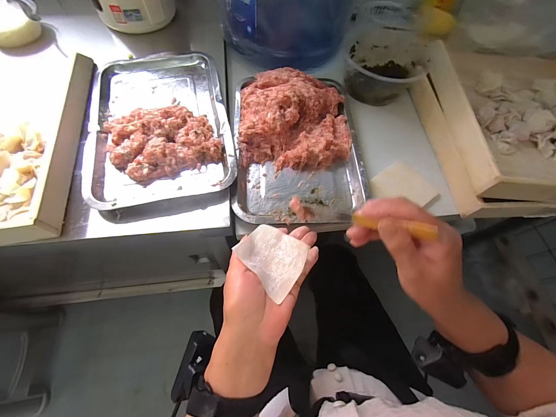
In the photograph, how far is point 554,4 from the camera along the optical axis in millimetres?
480

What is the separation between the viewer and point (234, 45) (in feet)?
1.622

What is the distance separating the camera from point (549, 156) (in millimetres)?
393

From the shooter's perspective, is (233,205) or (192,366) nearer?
(192,366)

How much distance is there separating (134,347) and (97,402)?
0.604 ft

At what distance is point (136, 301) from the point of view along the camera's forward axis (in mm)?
970

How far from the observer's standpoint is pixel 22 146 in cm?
35.1

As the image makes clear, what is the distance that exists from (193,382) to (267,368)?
0.078m

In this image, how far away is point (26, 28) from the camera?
1.536 ft

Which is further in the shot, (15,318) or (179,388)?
(15,318)

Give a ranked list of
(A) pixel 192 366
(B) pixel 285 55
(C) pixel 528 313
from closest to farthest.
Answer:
(A) pixel 192 366, (B) pixel 285 55, (C) pixel 528 313

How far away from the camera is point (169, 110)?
379mm

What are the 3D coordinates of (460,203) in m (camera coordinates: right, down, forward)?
(0.286, -0.008, 0.393)

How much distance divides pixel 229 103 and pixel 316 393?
1.612 feet

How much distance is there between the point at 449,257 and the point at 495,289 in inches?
38.72

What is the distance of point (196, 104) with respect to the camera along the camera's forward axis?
0.428 meters

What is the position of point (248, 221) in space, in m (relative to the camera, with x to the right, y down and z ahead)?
(-0.041, 0.018, 0.351)

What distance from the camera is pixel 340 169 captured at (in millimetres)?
421

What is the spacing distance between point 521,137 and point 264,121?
0.406 meters

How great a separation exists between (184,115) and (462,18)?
23.66 inches

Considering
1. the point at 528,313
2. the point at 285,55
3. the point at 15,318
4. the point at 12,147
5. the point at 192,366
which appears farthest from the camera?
the point at 528,313

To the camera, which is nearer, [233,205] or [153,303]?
[233,205]

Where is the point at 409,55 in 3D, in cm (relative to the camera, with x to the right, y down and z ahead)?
(25.7, -30.0, 49.0)
